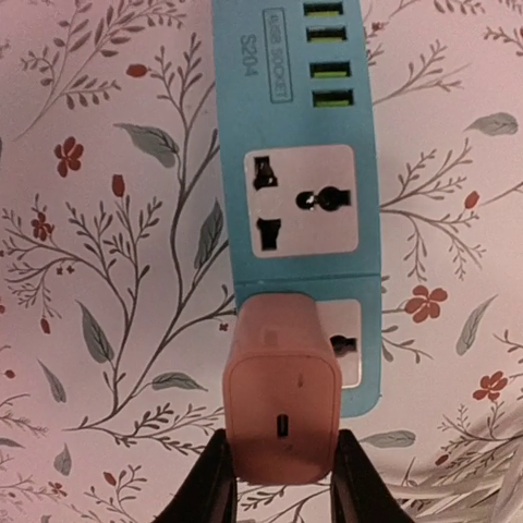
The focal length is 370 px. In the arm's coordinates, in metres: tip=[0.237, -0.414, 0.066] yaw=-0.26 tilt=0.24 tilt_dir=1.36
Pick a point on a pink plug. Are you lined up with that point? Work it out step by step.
Pink plug: at (283, 403)
Where the gripper would land: (283, 448)
Offset right in the image ≈ 0.001 m
Offset up in the image ≈ 0.021 m
Image right, in the arm's axes = (cos(yaw), sin(yaw)) = (cos(-0.26), sin(-0.26)) = (0.966, -0.257)
Image up, in the arm's axes = (-sin(yaw), cos(yaw)) = (0.257, 0.966)
Move = offset right * image right + offset up * image up = 0.001 * (0.966, -0.257) + 0.021 * (0.257, 0.966) = (0.006, 0.020) m
Target = tip + move = (0.237, -0.414) + (0.006, 0.020) = (0.243, -0.394) m
Length of the move = sqrt(0.006^2 + 0.020^2) = 0.021 m
Lined up (within 0.02 m)? 0.021 >= 0.02, so no
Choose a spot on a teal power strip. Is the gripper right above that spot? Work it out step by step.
Teal power strip: at (296, 163)
Where the gripper would land: (283, 448)
Offset right in the image ≈ 0.004 m
Offset up in the image ≈ 0.075 m
Image right, in the arm's axes = (cos(yaw), sin(yaw)) = (cos(-0.26), sin(-0.26)) = (0.966, -0.257)
Image up, in the arm's axes = (-sin(yaw), cos(yaw)) = (0.257, 0.966)
Move = offset right * image right + offset up * image up = 0.004 * (0.966, -0.257) + 0.075 * (0.257, 0.966) = (0.023, 0.071) m
Target = tip + move = (0.237, -0.414) + (0.023, 0.071) = (0.260, -0.343) m
Length of the move = sqrt(0.023^2 + 0.071^2) = 0.075 m
Lined up (within 0.02 m)? 0.075 >= 0.02, so no
